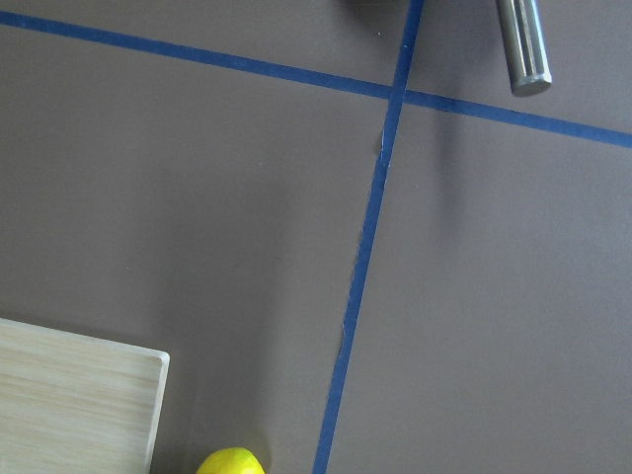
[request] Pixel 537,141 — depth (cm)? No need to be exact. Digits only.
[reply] 35
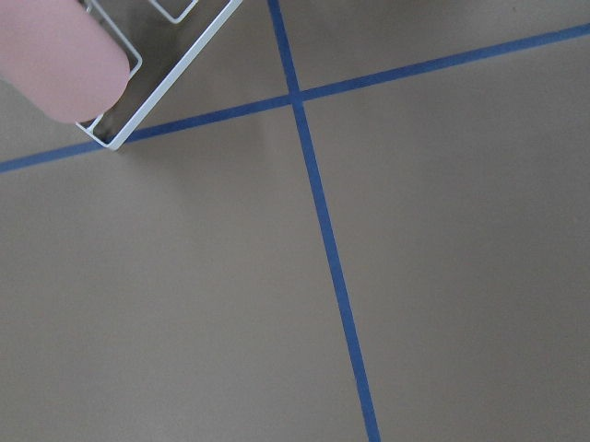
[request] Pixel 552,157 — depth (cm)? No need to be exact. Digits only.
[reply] 39
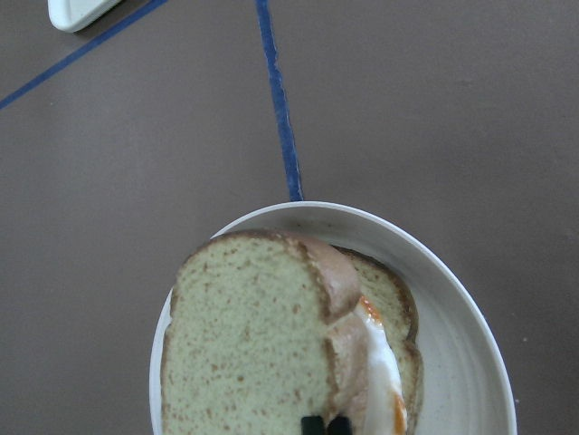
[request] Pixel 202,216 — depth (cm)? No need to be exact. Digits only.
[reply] 30
